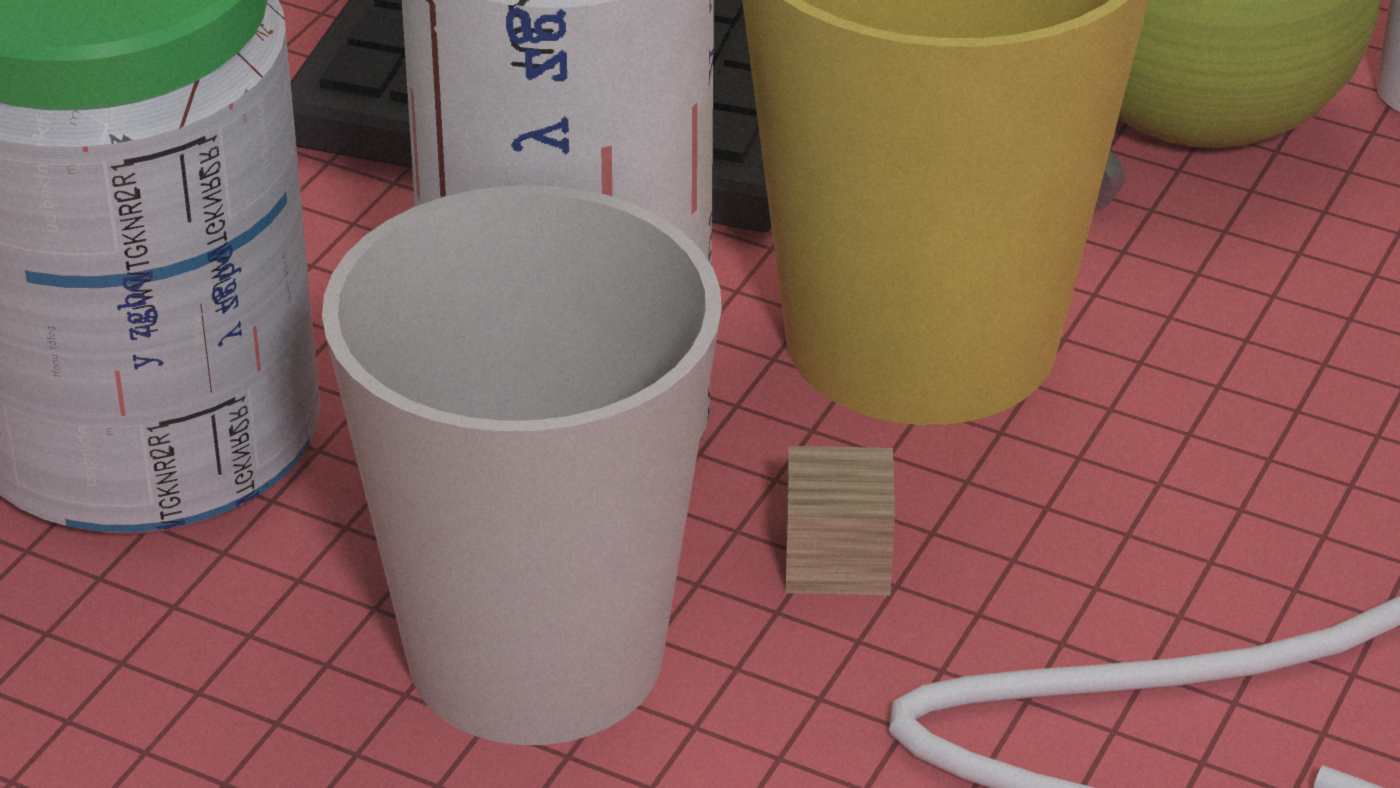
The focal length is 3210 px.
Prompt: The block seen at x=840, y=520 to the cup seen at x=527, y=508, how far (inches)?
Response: 3.8 inches

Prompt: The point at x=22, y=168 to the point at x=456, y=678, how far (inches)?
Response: 5.2 inches

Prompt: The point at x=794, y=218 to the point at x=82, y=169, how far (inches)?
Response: 6.3 inches

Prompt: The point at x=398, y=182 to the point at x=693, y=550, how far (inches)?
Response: 6.1 inches

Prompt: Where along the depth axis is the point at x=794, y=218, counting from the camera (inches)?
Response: 27.8 inches

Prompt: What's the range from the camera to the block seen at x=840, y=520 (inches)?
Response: 26.5 inches

